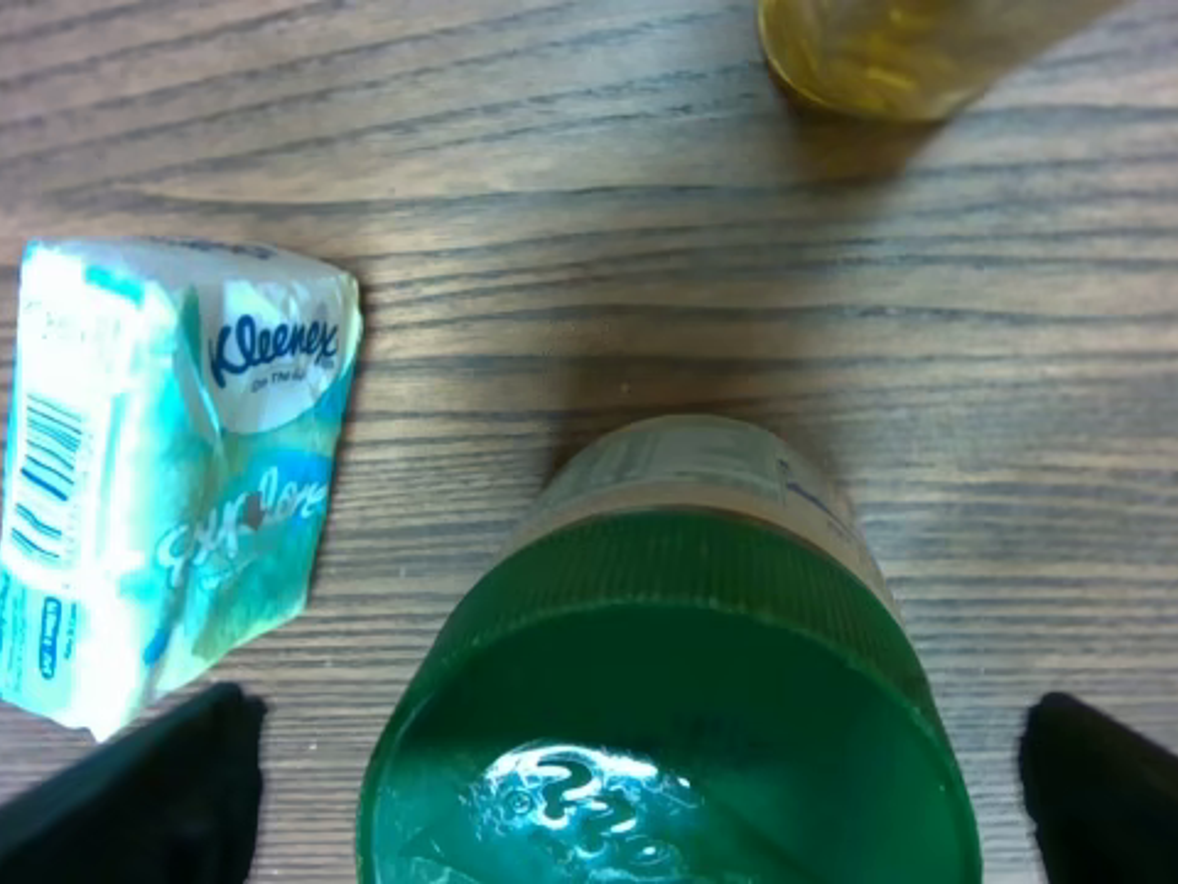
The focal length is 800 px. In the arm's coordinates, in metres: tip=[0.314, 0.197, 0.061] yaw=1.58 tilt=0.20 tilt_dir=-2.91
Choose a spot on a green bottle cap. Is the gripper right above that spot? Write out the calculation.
Green bottle cap: pixel (671, 723)
Spot straight below the gripper: (661, 730)
Error right in the image ~ 0.002 m
Error up in the image ~ 0.012 m
Image right, in the arm's axes = (cos(yaw), sin(yaw)) = (cos(1.58), sin(1.58)) = (-0.009, 1.000)
Image up, in the arm's axes = (-sin(yaw), cos(yaw)) = (-1.000, -0.009)
Move = error right * image right + error up * image up = 0.002 * (-0.009, 1.000) + 0.012 * (-1.000, -0.009) = (-0.012, 0.002) m
Target = tip + move = (0.314, 0.197) + (-0.012, 0.002) = (0.302, 0.199) m
Distance to move = sqrt((-0.012)**2 + 0.002**2) = 0.012 m
Lined up (within 0.02 m)? 0.012 < 0.02, so yes
